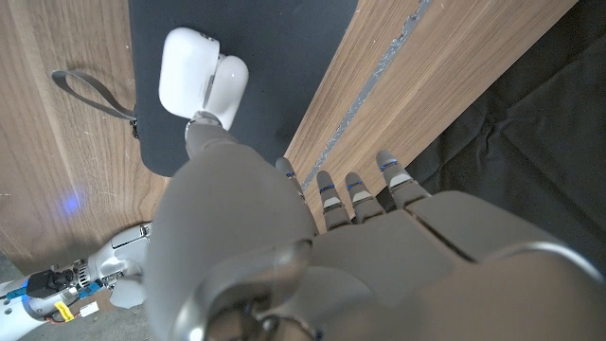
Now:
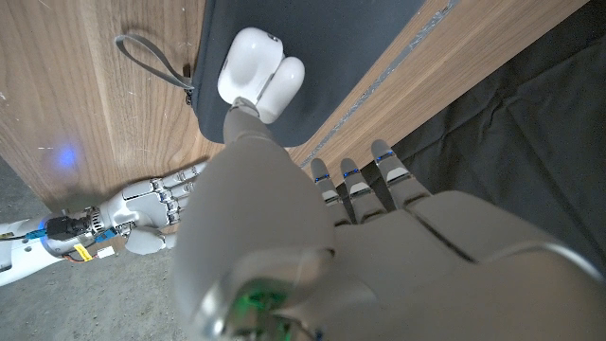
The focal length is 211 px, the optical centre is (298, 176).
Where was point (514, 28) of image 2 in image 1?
[485, 53]
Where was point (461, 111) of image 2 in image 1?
[454, 141]
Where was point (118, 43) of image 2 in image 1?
[56, 78]
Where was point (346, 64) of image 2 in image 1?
[287, 83]
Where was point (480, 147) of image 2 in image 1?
[481, 176]
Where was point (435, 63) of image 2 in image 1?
[409, 92]
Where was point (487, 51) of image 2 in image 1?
[463, 77]
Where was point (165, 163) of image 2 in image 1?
[135, 208]
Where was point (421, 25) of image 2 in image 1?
[381, 53]
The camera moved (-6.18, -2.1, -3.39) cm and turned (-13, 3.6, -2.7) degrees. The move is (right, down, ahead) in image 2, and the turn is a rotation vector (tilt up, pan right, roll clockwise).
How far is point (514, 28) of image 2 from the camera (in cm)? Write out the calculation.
Match in image 1: (485, 53)
Lens distortion: small, but non-square pixels can throw off triangulation
Estimated depth ~ 33.9 cm
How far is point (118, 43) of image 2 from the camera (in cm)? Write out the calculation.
Match in image 1: (56, 78)
Lens distortion: small, but non-square pixels can throw off triangulation
Estimated depth ~ 18.0 cm
